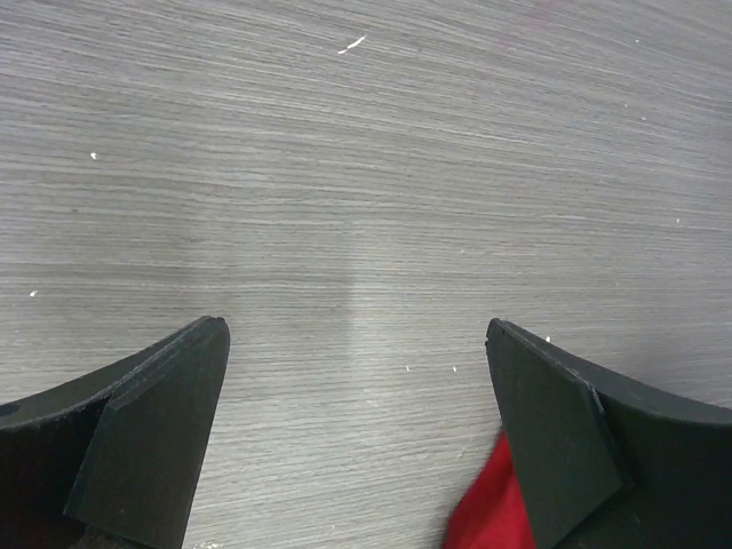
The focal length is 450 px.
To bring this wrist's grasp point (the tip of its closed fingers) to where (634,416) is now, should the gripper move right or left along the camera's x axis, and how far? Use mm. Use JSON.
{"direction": "right", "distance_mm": 47}

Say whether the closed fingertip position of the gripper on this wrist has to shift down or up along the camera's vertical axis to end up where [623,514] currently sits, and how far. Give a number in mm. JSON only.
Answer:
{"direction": "down", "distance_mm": 22}

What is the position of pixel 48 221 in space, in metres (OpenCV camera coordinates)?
(-0.153, -0.027, 0.213)

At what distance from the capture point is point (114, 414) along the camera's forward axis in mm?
81

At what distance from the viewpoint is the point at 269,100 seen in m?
0.254

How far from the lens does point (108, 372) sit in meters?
0.097

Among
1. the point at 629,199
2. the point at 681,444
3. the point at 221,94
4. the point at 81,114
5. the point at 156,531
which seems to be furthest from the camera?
the point at 629,199

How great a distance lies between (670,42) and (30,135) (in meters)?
0.473

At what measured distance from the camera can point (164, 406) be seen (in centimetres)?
10.2

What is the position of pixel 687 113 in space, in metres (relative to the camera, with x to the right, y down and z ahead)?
(0.280, -0.142, 0.387)

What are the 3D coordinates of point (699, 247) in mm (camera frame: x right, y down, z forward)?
(291, -26, 388)

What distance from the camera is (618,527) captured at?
77mm

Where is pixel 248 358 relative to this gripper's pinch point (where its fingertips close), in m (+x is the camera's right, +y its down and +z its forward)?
(-0.062, 0.027, 0.097)

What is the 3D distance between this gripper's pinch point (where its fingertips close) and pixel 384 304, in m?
0.129

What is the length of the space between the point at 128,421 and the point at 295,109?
21.3cm

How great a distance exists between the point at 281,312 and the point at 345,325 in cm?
3.9

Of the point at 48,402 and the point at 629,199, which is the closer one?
the point at 48,402

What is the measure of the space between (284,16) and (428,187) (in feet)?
0.432

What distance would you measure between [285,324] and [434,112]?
0.166 m

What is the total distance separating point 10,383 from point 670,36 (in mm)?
527

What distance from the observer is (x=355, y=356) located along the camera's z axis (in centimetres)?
26.9

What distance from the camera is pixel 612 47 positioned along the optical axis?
355mm

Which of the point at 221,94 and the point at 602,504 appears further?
the point at 221,94

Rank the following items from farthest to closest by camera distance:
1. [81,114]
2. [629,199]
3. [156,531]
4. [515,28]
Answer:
1. [629,199]
2. [515,28]
3. [81,114]
4. [156,531]

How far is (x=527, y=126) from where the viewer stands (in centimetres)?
32.1

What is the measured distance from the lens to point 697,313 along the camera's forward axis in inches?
15.16

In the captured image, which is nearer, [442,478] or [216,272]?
[216,272]
